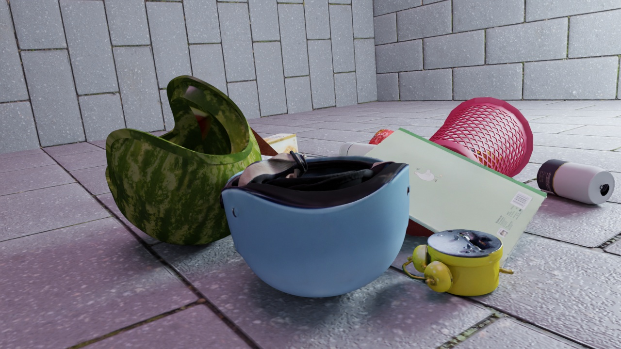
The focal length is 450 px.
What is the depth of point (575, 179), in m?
0.751
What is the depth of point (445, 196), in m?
0.652
